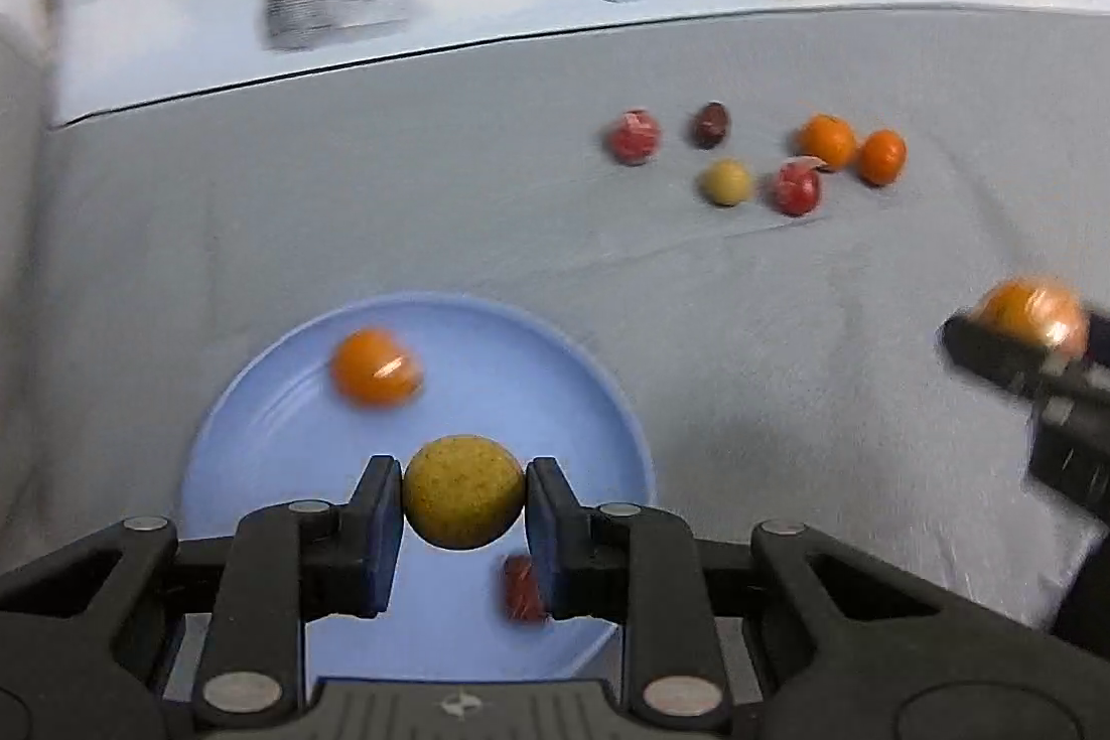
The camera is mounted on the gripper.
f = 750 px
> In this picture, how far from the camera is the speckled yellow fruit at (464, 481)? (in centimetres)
Estimated at 13.3 cm.
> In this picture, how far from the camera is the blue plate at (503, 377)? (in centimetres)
Estimated at 35.5 cm.
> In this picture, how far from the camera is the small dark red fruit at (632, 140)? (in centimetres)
Estimated at 43.7 cm.
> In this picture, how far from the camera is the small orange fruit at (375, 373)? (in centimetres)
Estimated at 33.4 cm.
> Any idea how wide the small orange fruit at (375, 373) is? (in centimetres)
I'd say 4.0 cm.
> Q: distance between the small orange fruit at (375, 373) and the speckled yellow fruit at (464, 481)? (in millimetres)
Roughly 205 mm.
